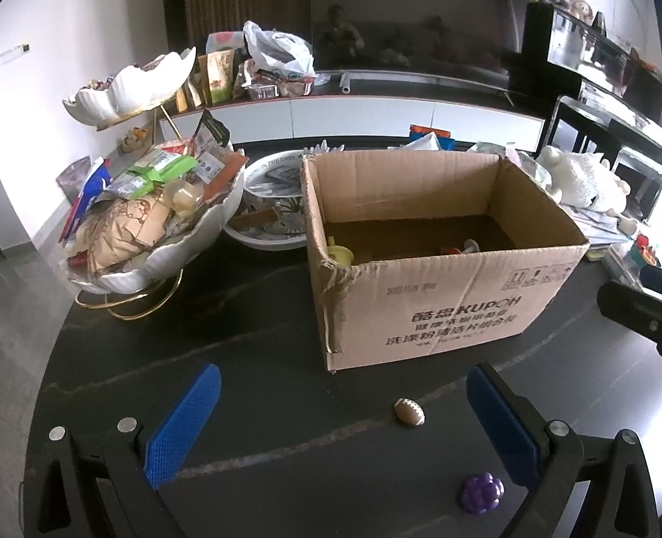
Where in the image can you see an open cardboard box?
(437, 253)

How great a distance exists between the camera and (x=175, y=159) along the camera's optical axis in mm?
301

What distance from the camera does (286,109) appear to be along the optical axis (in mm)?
1163

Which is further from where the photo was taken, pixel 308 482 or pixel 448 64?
pixel 448 64

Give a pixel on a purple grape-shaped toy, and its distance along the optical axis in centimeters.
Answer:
(482, 493), 16.2 centimeters

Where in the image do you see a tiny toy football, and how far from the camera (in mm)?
[409,411], 229 mm

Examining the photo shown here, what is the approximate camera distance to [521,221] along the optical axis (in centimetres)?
26.5

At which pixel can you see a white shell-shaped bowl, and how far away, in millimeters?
(199, 229), 259 millimeters

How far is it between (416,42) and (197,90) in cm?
112.2

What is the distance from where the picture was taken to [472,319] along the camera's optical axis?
230 millimetres

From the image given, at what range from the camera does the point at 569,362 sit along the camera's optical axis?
0.255m

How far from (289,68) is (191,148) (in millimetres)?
1064

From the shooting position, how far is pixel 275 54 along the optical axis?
1.075 metres

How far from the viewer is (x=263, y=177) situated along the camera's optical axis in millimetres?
446

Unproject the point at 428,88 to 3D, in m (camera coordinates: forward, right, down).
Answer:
(1.269, 0.497, -0.950)

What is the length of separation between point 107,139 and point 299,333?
274.5cm

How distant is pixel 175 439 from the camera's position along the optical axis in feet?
0.223

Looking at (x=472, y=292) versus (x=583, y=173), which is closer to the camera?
(x=472, y=292)

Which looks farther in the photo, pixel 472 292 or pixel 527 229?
pixel 527 229

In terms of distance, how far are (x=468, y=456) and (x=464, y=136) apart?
4.670ft

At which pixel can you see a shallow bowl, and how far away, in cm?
(266, 239), 39.4 cm

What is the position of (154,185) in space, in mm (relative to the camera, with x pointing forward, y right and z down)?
(280, -201, -96)
